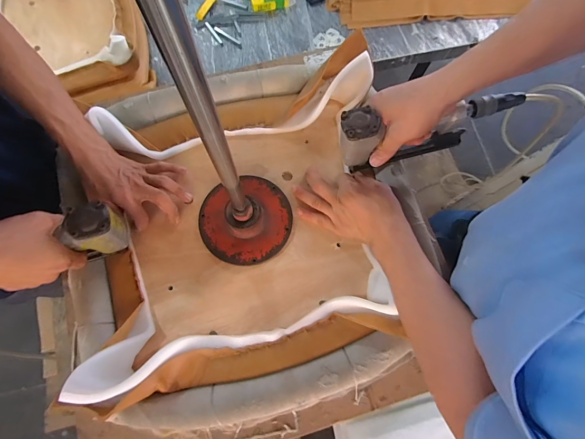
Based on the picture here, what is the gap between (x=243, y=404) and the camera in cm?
41.2

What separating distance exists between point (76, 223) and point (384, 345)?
425mm

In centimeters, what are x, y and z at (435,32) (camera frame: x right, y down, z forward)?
(47.6, -62.3, 104.5)

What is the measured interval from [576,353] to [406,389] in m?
0.367

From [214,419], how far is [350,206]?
1.121ft

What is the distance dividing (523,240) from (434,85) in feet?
0.672

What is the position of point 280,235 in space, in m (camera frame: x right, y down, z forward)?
(-0.020, 0.024, 0.488)

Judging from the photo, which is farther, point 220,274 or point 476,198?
point 476,198

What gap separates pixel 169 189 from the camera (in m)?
0.481

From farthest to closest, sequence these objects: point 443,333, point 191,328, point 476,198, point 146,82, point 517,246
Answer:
point 476,198, point 146,82, point 191,328, point 443,333, point 517,246

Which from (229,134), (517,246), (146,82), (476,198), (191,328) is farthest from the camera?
(476,198)

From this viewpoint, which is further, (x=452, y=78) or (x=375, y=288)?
(x=375, y=288)

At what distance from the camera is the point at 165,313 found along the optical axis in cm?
46.2

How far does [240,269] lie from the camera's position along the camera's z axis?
18.86 inches

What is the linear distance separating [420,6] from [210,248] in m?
1.076

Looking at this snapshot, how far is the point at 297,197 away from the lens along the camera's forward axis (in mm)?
508

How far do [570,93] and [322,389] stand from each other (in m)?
1.055

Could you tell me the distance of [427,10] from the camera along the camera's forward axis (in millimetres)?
1034

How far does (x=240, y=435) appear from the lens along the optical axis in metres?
0.465

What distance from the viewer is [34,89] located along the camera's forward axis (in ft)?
1.348

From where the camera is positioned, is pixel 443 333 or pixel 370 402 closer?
pixel 443 333

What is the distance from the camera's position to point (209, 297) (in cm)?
46.6

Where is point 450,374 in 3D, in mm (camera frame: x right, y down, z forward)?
(158, 156, 321)
